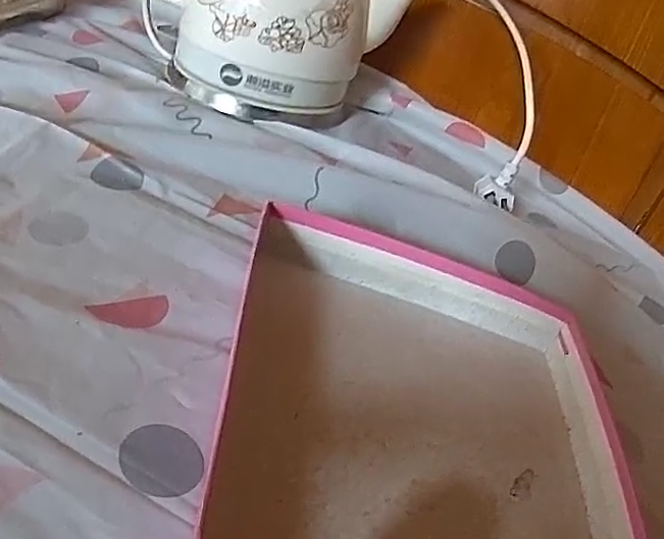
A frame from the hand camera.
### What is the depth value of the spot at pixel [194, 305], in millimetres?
277 mm

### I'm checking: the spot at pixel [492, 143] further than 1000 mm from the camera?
No

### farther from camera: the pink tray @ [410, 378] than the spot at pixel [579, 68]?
No

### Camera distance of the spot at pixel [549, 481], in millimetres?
271 mm

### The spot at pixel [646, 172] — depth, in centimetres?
53.7 cm

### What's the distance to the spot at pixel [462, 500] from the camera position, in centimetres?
24.0 cm

